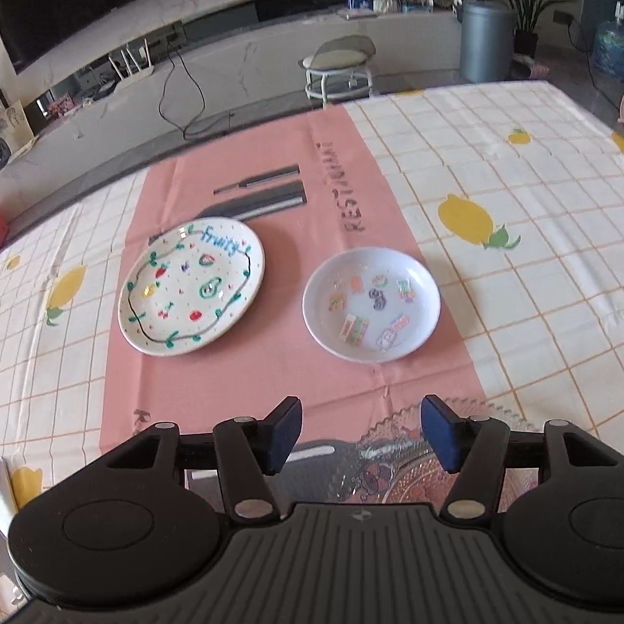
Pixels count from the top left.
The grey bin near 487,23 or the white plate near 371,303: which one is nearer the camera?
the white plate

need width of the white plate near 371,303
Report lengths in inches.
3.9 inches

